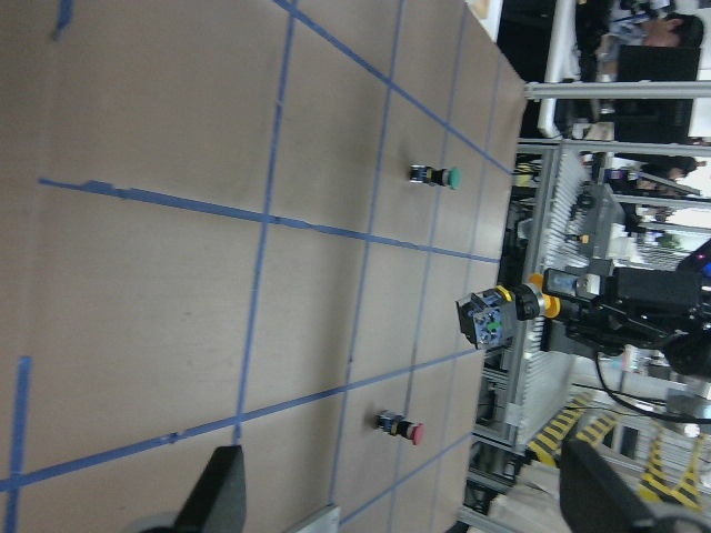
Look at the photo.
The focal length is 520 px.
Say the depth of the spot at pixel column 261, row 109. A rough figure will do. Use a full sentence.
The camera is separated from the spot at pixel column 261, row 109 by 57 cm.
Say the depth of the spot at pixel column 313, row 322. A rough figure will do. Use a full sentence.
The camera is separated from the spot at pixel column 313, row 322 by 71 cm.
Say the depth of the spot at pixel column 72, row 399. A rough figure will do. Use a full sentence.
The camera is separated from the spot at pixel column 72, row 399 by 44 cm.
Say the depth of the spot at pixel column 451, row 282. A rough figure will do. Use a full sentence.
The camera is separated from the spot at pixel column 451, row 282 by 113 cm.
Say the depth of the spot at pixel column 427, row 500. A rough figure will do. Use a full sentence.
The camera is separated from the spot at pixel column 427, row 500 by 120 cm.
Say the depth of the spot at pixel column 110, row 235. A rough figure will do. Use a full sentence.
The camera is separated from the spot at pixel column 110, row 235 by 44 cm.
